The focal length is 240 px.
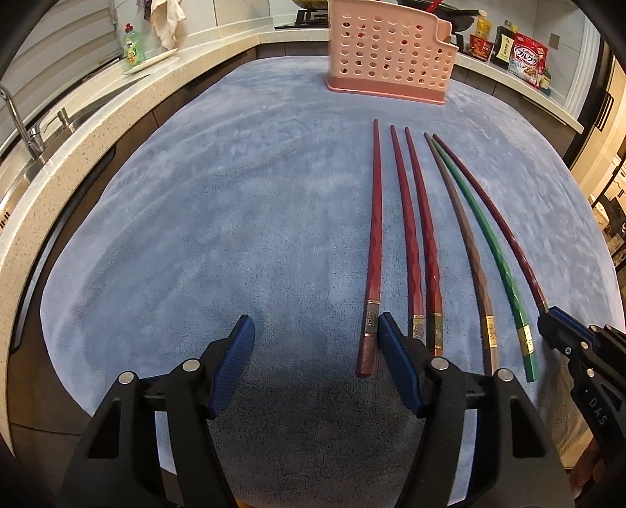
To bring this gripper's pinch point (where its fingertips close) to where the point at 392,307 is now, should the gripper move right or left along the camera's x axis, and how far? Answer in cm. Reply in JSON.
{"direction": "right", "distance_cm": 4.4}

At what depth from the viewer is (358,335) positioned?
4.65 inches

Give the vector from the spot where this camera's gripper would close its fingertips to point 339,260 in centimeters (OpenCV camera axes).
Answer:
(1.5, -3.1, 1.1)

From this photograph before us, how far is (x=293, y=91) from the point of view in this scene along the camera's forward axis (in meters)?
0.28

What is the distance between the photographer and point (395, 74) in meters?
0.25

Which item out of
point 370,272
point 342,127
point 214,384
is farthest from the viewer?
point 342,127

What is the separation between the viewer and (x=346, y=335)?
0.12 meters

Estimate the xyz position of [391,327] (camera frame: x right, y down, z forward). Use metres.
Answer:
(0.035, 0.033, 0.100)

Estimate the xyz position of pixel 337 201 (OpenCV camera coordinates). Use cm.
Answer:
(1.6, -3.7, 16.5)

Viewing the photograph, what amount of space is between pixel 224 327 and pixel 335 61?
1.087ft

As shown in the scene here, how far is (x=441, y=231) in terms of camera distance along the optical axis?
0.15m

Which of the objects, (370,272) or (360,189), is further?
(360,189)

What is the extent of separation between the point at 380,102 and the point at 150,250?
1.018ft

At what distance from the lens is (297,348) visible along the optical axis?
11.5cm

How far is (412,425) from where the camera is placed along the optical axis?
0.300ft

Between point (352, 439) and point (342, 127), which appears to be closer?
point (352, 439)

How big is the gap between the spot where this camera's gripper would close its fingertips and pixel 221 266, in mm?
62

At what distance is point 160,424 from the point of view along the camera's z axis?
87 millimetres

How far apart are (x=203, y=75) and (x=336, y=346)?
1.760ft

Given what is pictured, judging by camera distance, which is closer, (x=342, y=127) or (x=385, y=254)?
(x=385, y=254)

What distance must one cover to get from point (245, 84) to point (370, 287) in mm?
372

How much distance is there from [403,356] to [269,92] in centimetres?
34.6

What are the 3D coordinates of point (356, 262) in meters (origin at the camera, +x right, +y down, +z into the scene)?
(0.025, 0.005, 0.140)

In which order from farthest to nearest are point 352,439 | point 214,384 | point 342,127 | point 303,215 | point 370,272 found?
1. point 342,127
2. point 303,215
3. point 370,272
4. point 352,439
5. point 214,384

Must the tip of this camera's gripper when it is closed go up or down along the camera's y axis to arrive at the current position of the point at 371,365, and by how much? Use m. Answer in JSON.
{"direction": "down", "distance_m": 0.021}

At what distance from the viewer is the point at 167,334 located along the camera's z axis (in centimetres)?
11.6

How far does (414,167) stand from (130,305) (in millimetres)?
245
